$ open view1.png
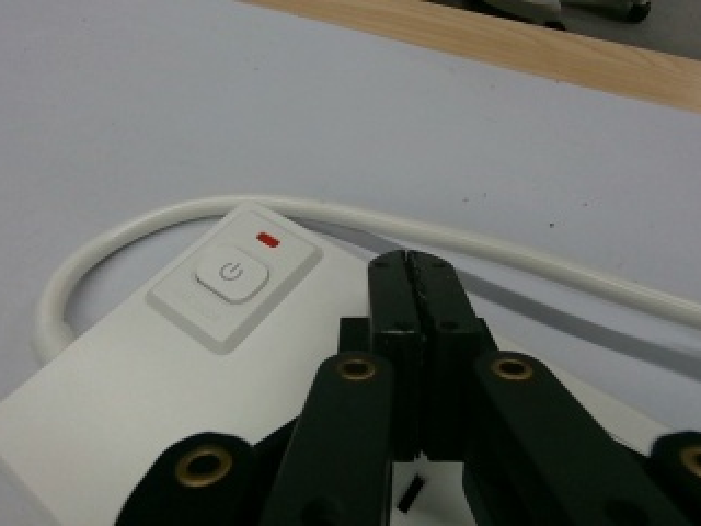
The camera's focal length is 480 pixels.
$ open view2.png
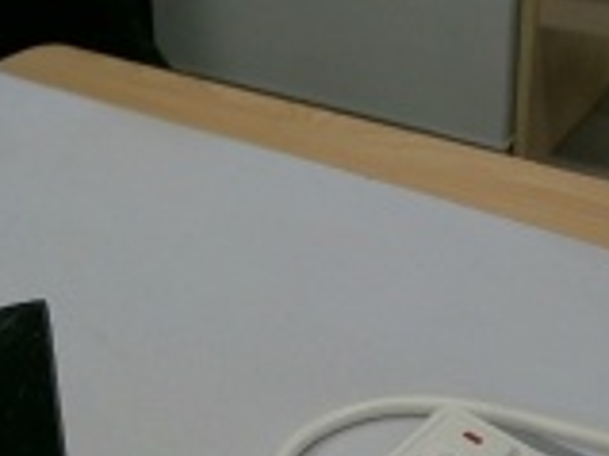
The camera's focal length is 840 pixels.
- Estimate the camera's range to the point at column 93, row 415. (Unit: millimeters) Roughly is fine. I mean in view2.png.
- about 327 mm
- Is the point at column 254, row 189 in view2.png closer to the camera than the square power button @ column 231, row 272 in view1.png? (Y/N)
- N
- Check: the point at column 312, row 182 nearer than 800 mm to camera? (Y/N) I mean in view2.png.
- Y
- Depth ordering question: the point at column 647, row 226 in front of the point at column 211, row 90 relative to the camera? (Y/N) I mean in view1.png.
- Y
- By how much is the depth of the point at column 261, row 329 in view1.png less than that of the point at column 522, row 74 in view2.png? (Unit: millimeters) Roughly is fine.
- 1404 mm
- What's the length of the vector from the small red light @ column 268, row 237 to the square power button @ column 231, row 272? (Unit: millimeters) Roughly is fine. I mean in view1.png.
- about 15 mm
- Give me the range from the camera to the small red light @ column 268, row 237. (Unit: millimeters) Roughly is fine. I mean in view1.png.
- about 130 mm
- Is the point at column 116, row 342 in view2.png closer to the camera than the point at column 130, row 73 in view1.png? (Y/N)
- N
